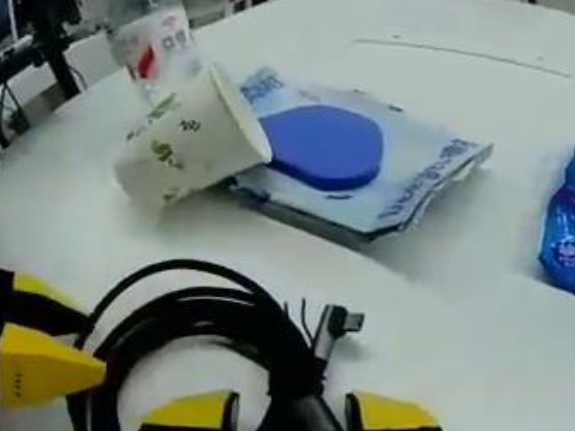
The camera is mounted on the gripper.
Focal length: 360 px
Check whether the distance from the camera to the spot at (90,212) exceeds 10 centimetres.
A) No B) Yes

B

Distance from the spot at (98,141) to the spot at (448,119)?
A) 35.3 centimetres B) 9.2 centimetres C) 4.7 centimetres D) 18.0 centimetres

A

What's the distance to the spot at (448,119) from the camera position?
A) 25.7 centimetres B) 11.8 centimetres

A

